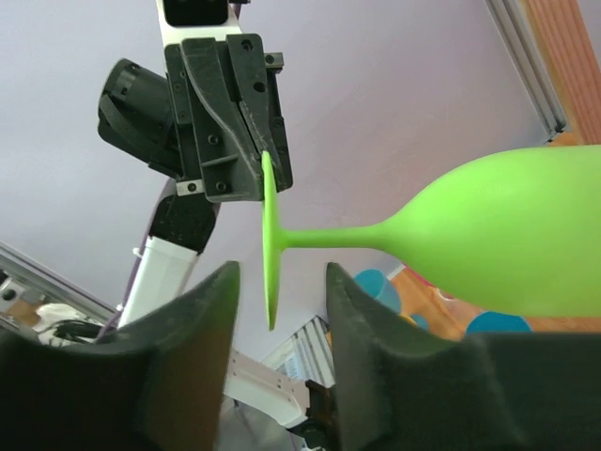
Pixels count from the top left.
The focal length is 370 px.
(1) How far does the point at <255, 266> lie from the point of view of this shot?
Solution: As far as I can tell, the point at <255, 266> is 0.84 m from the camera.
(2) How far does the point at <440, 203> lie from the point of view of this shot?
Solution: As far as I can tell, the point at <440, 203> is 0.15 m from the camera.
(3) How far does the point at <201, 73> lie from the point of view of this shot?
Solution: As far as I can tell, the point at <201, 73> is 0.21 m from the camera.
